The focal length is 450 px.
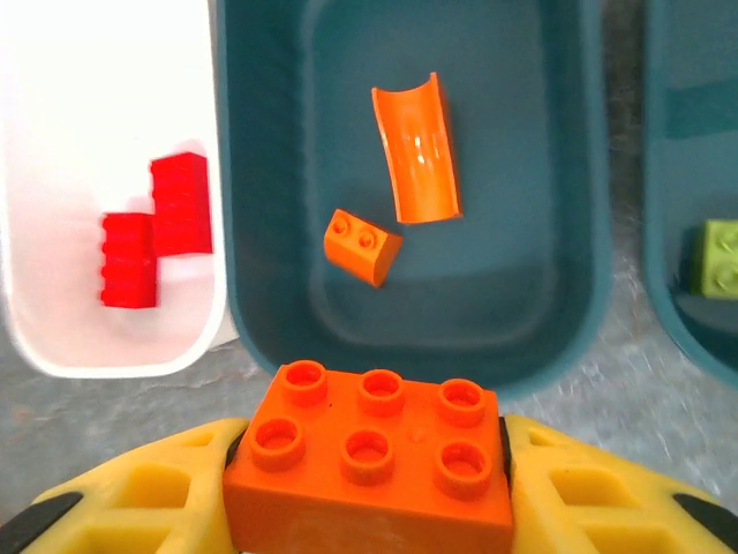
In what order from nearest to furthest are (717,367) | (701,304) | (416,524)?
1. (416,524)
2. (717,367)
3. (701,304)

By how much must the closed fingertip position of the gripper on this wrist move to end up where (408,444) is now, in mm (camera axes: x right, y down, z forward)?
(5, -7, -19)

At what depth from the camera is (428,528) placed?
0.06 metres

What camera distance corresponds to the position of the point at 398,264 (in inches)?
9.90

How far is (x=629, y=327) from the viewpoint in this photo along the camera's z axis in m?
0.21

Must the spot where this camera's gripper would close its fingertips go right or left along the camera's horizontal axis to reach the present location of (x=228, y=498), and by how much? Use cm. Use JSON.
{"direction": "left", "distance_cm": 2.2}

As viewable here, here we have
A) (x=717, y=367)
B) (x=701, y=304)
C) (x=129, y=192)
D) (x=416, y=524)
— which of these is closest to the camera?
(x=416, y=524)

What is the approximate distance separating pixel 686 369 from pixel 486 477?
19.3 centimetres

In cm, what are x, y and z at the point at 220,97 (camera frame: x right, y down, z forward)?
(-7.2, -8.3, 21.2)

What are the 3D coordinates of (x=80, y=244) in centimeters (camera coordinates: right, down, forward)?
(-19.8, -2.0, 30.2)

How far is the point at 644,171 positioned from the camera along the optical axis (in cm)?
15.7

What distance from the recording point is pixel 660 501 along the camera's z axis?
0.200ft

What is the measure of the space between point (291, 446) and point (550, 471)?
0.04m

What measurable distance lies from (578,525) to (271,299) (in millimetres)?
189

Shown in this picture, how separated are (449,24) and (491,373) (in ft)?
0.60

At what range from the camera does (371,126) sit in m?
0.26

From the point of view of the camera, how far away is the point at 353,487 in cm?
6.7

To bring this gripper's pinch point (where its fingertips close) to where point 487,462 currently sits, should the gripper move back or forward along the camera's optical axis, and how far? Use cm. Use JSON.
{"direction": "back", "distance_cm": 2.5}

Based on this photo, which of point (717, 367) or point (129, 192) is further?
point (129, 192)

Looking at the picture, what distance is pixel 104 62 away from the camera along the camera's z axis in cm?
31.1

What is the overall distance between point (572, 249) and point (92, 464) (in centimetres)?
36.2

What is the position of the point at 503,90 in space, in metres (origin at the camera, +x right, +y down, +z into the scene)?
(0.067, -0.095, 0.232)

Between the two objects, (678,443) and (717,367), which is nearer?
(717,367)

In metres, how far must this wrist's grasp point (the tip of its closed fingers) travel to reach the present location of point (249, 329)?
0.13

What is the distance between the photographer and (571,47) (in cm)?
18.9

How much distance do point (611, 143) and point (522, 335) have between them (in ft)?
0.34

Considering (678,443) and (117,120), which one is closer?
(678,443)
